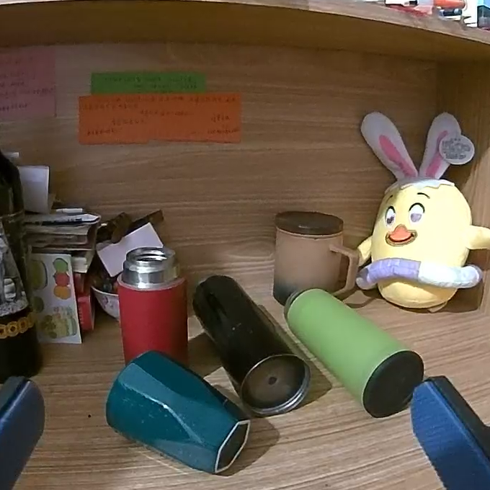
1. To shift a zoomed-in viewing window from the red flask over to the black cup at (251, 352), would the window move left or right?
right
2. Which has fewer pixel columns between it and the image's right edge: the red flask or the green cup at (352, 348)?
the green cup
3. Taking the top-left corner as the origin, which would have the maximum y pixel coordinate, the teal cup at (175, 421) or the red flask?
the teal cup
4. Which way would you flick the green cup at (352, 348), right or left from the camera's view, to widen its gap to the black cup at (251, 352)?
right
